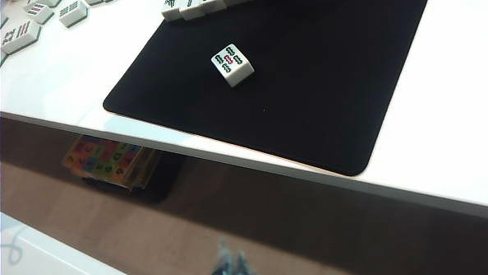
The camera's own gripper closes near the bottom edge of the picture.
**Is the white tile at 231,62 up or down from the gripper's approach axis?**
down

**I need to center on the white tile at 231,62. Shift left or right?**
left

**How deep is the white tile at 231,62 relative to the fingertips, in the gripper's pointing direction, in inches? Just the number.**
12.7

